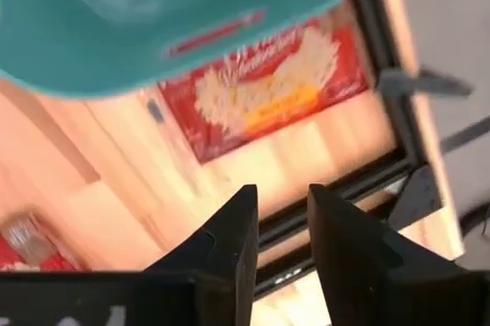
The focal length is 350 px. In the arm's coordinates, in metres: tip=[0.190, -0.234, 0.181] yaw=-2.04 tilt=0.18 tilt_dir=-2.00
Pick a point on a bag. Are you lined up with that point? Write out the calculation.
Bag: at (261, 86)
Where the gripper would land: (224, 79)
Gap right in the picture ≈ 0.031 m
Gap up in the picture ≈ -0.008 m
Picture right, in the arm's axes = (cos(yaw), sin(yaw)) = (cos(-2.04), sin(-2.04)) = (-0.452, -0.892)
Picture up, in the arm's axes = (-sin(yaw), cos(yaw)) = (0.892, -0.452)
Move = gap right * picture right + gap up * picture up = 0.031 * (-0.452, -0.892) + (-0.008) * (0.892, -0.452) = (-0.021, -0.024) m
New position = tip + move = (0.190, -0.234) + (-0.021, -0.024) = (0.169, -0.258) m
Distance to move = sqrt((-0.021)^2 + (-0.024)^2) = 0.032 m
Lined up (within 0.02 m)? 0.032 >= 0.02, so no
